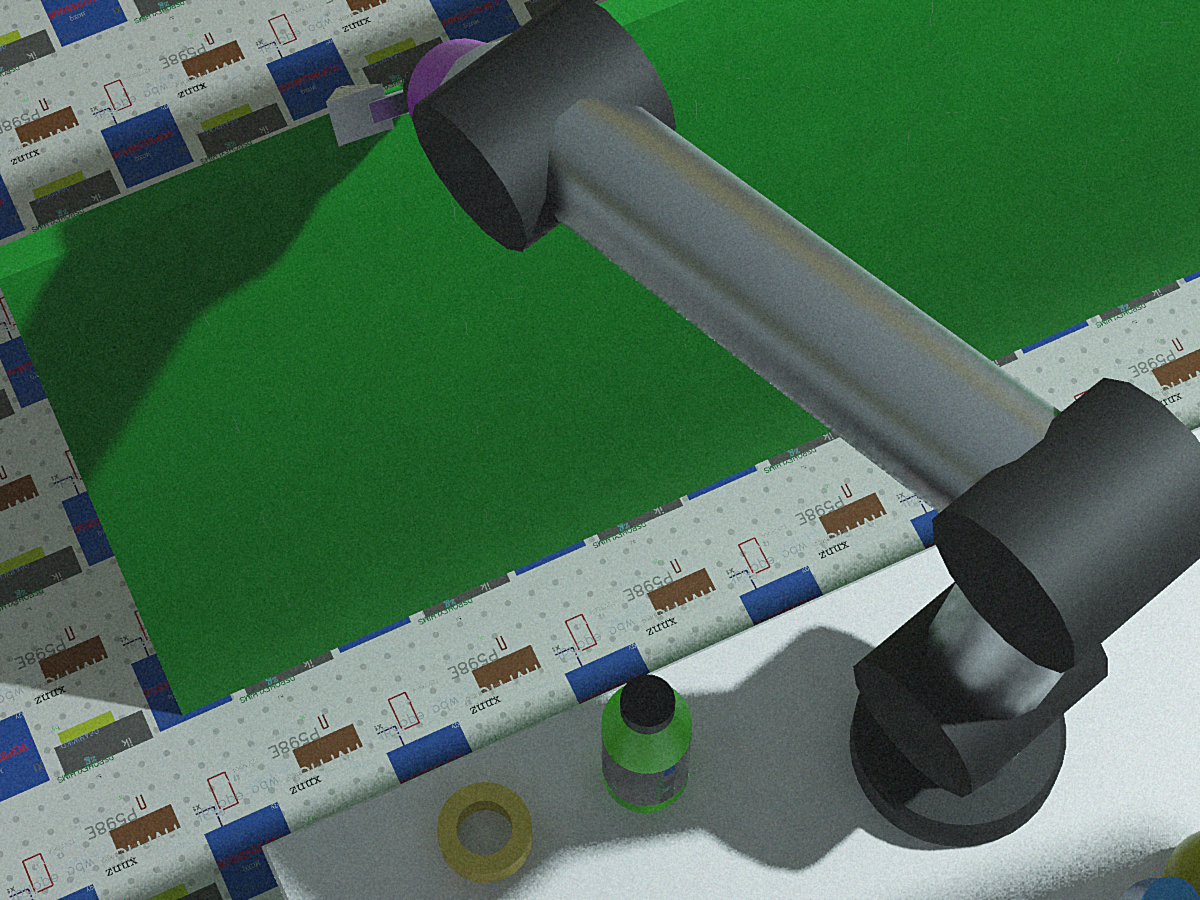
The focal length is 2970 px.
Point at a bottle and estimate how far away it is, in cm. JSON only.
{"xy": [646, 744], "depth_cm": 161.6}
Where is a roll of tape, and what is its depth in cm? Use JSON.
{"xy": [470, 805], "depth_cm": 169.4}
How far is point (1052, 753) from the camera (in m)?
1.686
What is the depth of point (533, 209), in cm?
149.7
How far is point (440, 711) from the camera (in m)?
2.450
